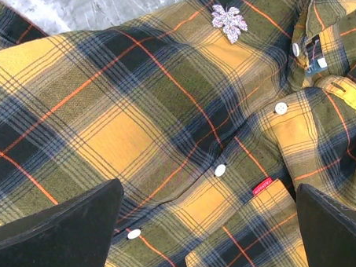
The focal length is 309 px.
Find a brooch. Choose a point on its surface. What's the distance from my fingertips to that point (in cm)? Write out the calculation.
Where the fingertips would meet: at (207, 188), depth ≈ 14.9 cm
Brooch: at (229, 21), depth ≈ 30.7 cm
Ahead = object depth - fingertip depth = 30.7 - 14.9 = 15.8 cm
Right of the fingertips ≈ 1.5 cm
Down from the fingertips ≈ -14.8 cm
Straight-line distance = sqrt(ahead^2 + right^2 + down^2) = sqrt(15.8^2 + 1.5^2 + (-14.8)^2) = 21.7 cm
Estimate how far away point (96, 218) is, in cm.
12.1
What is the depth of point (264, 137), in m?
0.318
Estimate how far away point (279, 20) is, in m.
0.315
